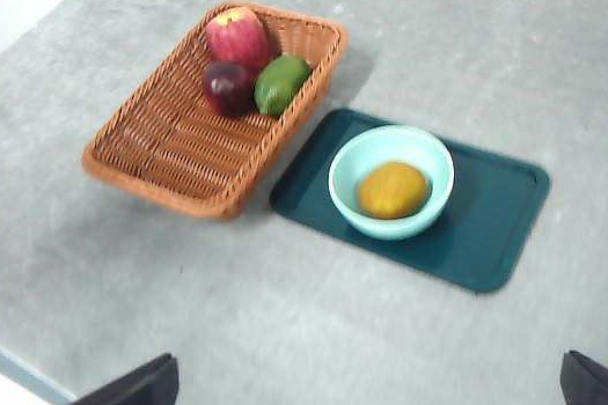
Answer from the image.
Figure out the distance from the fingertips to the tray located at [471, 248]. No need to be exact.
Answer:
40 centimetres
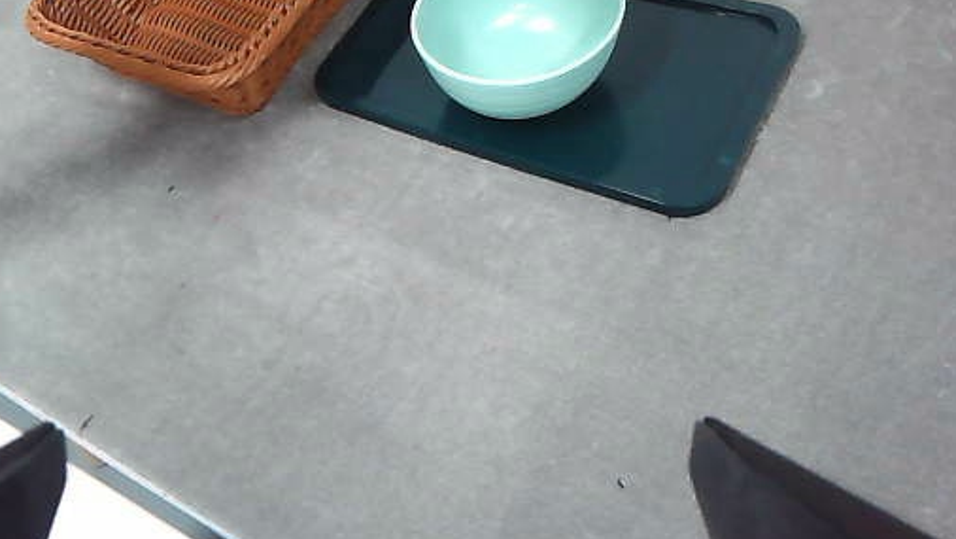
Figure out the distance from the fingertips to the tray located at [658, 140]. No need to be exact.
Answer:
40 centimetres
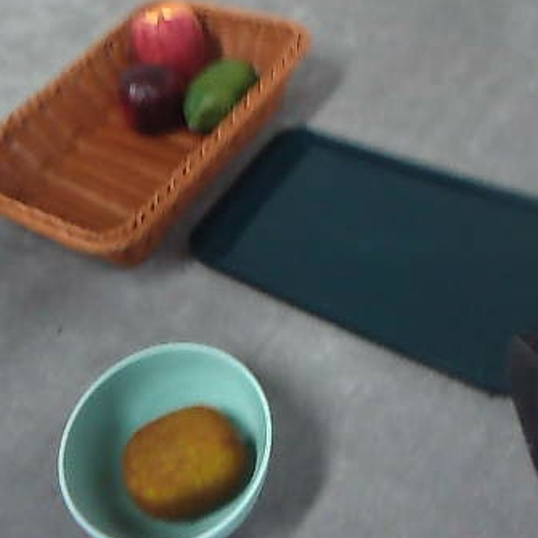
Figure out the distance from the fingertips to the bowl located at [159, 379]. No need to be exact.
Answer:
34 centimetres
